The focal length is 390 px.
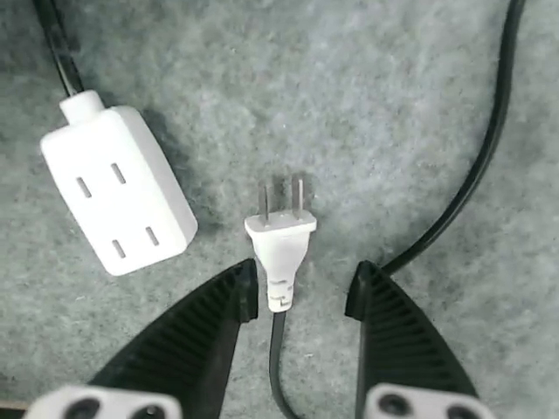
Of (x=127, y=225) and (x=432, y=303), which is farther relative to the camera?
(x=432, y=303)

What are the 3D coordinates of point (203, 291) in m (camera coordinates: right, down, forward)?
(-0.023, 0.022, 0.108)

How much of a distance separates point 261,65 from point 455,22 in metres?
0.062

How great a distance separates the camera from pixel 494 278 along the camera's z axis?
0.529 ft

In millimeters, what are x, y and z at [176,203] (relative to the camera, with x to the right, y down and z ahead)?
(-37, -2, 130)

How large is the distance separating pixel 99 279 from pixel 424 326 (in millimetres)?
123

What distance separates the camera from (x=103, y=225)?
124 millimetres

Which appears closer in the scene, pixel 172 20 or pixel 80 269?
pixel 172 20

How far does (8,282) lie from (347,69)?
151mm

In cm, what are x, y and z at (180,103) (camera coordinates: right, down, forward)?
(-3.6, -3.5, 13.0)

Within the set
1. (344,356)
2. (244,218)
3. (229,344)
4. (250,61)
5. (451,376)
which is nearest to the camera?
(451,376)

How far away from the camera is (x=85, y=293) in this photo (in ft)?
0.519

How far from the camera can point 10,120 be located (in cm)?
13.0

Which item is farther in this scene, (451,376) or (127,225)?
(127,225)

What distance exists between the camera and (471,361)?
179 mm

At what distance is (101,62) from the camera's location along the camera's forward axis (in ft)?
0.409

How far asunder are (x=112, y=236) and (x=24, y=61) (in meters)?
0.061

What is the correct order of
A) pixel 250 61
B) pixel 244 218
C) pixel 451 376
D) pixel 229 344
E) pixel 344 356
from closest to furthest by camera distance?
pixel 451 376, pixel 229 344, pixel 250 61, pixel 244 218, pixel 344 356

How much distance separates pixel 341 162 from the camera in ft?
0.460

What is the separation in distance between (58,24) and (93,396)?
10.6 centimetres

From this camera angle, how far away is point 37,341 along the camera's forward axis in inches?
6.56

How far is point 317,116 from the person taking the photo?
0.134 meters

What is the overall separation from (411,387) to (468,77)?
10.0cm
